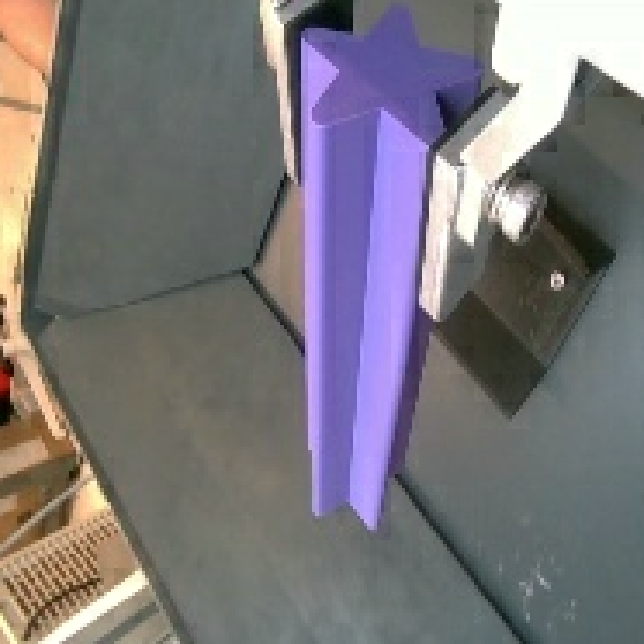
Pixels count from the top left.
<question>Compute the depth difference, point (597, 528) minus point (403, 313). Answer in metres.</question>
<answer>0.246 m more distance.</answer>
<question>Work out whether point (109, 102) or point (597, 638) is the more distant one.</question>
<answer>Point (109, 102) is the farther one.</answer>
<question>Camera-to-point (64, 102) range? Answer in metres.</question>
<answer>Maybe 0.510 m.</answer>
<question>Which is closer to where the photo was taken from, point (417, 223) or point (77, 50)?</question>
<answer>Point (417, 223), it seems.</answer>
